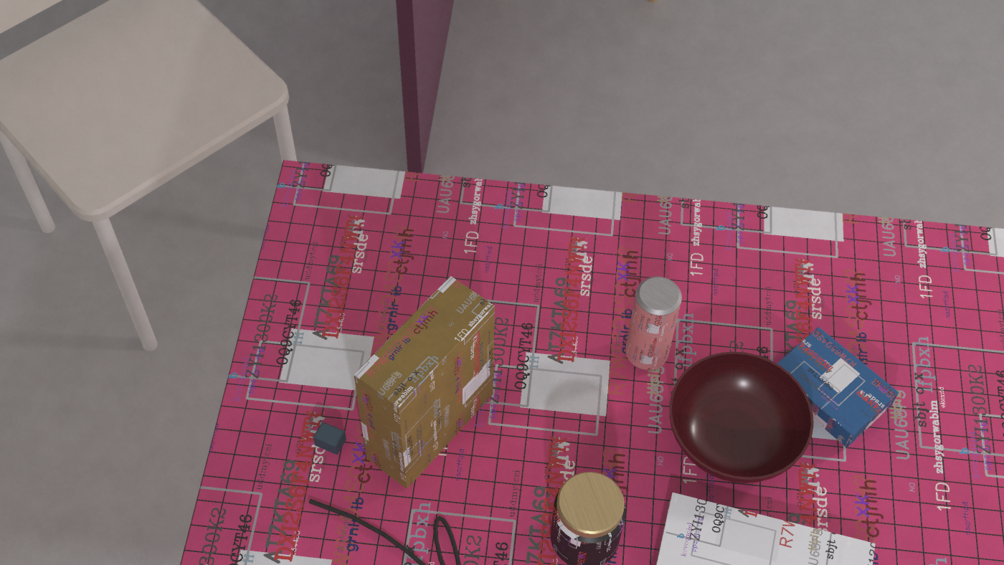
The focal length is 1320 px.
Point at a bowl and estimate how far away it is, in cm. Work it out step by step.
Location: (741, 416)
Edges: (689, 366), (790, 467)
Size in the image = √((790 − 689)² + (467 − 366)²) = 143 px
Physical size ≈ 16.4 cm
Depth = focal length × physical size / size in the image = 1320 × 16.4 / 143 = 151.4 cm
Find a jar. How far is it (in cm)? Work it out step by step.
Location: (587, 519)
Edges: (552, 514), (623, 523)
Size in the image = √((623 − 552)² + (523 − 514)²) = 72 px
Physical size ≈ 7.6 cm
Depth = focal length × physical size / size in the image = 1320 × 7.6 / 72 = 139.3 cm
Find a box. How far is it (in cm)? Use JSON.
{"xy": [427, 381], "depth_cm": 138.4}
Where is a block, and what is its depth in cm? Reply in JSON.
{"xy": [329, 438], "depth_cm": 153.2}
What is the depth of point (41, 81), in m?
2.385
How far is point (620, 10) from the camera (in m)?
3.147
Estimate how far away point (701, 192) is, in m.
2.850
